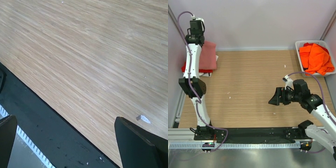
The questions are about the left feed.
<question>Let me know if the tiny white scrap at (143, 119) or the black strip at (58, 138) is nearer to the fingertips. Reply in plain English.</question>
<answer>The fingertips lie closer to one of the tiny white scrap at (143, 119) and the black strip at (58, 138): the tiny white scrap.</answer>
